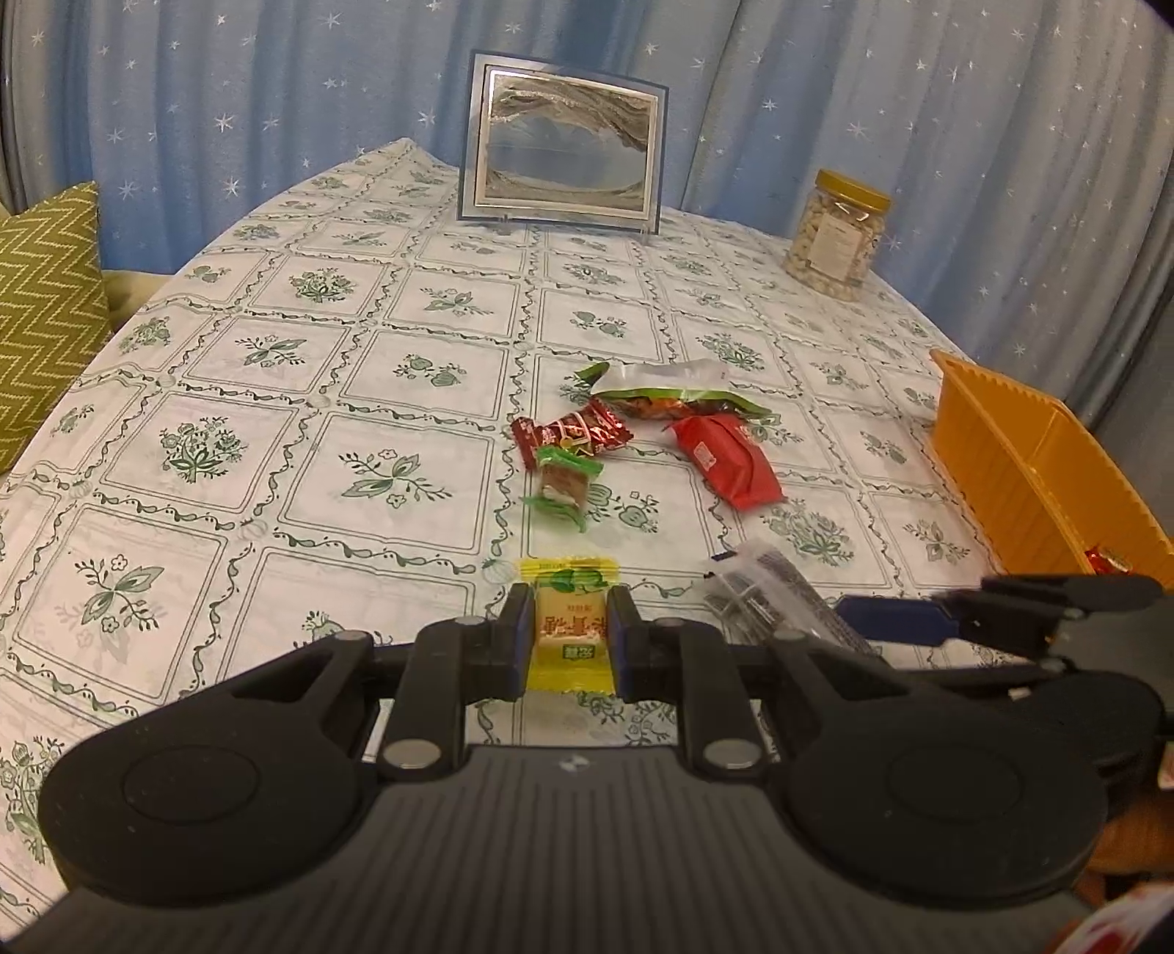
<question>Actual length of the red packet at column 715, row 442, please. Answer in cm. Tell me briefly.</question>
<answer>I make the red packet at column 715, row 442 about 5.4 cm.</answer>
<question>Could you figure out which of the orange bin at column 1029, row 481 and the yellow snack at column 569, row 660 is farther away? Tell me briefly.</question>
<answer>The orange bin is deeper.</answer>
